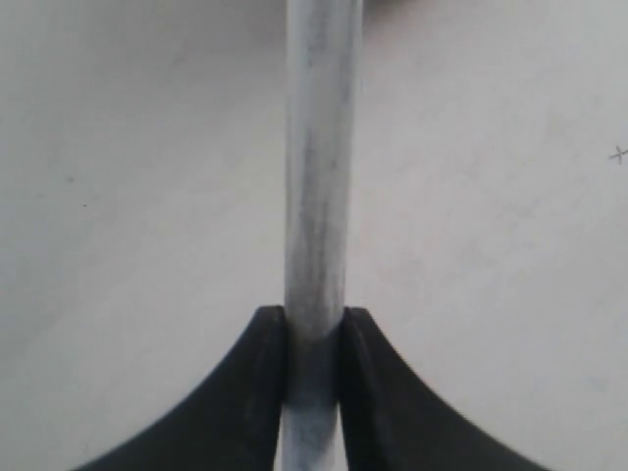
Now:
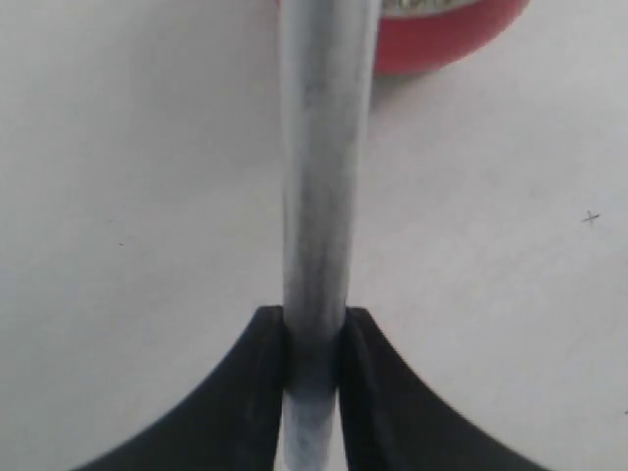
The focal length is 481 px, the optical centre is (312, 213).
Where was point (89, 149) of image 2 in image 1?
[36, 96]
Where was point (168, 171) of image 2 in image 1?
[128, 118]
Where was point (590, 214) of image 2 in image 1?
[618, 150]
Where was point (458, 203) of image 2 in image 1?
[467, 143]
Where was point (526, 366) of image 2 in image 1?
[546, 325]
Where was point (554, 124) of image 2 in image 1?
[580, 43]
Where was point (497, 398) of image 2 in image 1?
[513, 362]
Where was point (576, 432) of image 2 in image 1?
[602, 396]
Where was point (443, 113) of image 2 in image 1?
[448, 35]
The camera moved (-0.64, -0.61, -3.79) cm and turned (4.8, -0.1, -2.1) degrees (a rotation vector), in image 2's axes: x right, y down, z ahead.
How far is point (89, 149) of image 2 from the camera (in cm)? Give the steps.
Match in image 1: (36, 96)
Lens distortion: small
With the camera's turn undone = (36, 96) rotated by (-4.8, 0.1, 2.1) degrees = (46, 128)
Disparity in x = 46 - 89 = -43 px
Pixels from centre = 46 - 312 = -266 px
Depth = (focal length * move right - pixels from centre * move ahead) / disparity = (481 * (-0.64) - (-266) * (-3.79)) / (-43) = (-307.84 - 1008.14) / (-43) = -1315.98 / (-43) = 30.6 cm
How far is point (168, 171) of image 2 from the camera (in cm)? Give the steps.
Match in image 1: (128, 118)
Lens distortion: small
With the camera's turn undone = (128, 118) rotated by (-4.8, 0.1, 2.1) degrees = (134, 153)
Disparity in x = 134 - 168 = -34 px
Pixels from centre = 134 - 312 = -178 px
Depth = (focal length * move right - pixels from centre * move ahead) / disparity = (481 * (-0.64) - (-178) * (-3.79)) / (-34) = (-307.84 - 674.62) / (-34) = -982.46 / (-34) = 28.9 cm
